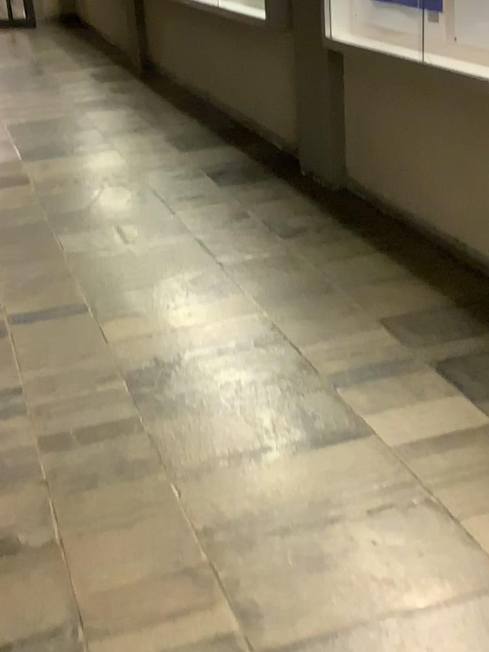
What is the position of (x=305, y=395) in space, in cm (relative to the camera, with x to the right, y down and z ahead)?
(18, 21, 298)

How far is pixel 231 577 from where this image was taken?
2.20 m

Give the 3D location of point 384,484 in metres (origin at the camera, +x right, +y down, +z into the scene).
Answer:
(0.35, 0.39, 2.51)

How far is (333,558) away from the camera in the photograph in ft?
7.37

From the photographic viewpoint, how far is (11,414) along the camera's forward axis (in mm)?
2974

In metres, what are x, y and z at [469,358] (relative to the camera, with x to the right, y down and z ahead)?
(0.71, 0.10, 3.15)

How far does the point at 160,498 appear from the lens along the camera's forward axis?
8.21 ft

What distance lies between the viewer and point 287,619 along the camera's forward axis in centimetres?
207

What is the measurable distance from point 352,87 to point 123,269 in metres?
1.44

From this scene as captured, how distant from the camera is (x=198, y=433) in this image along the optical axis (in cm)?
280

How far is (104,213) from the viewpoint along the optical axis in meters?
4.68

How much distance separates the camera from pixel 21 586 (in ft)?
7.29

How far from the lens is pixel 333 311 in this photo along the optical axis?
139 inches

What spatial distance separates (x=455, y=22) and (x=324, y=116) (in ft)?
4.24
